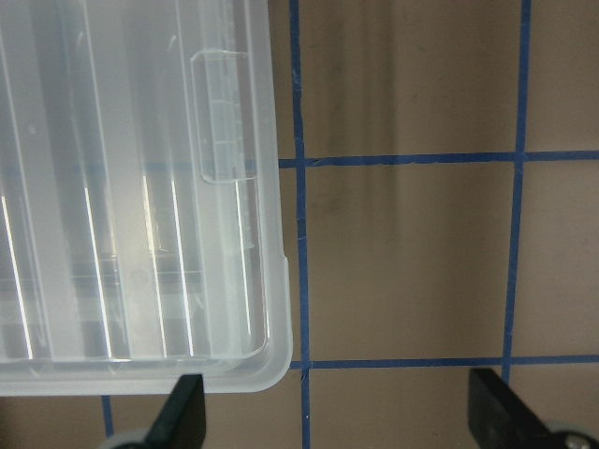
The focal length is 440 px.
- Estimate how far from the lens the spot at (365, 226) is. In inches, please.
= 19.2
- Estimate how far from the lens the spot at (463, 349) is. In inches, please.
= 20.1
- Estimate how far from the lens the spot at (322, 161) is. In inches, please.
= 18.7
- Estimate how far from the lens the spot at (524, 388) is. In inches, please.
= 20.4
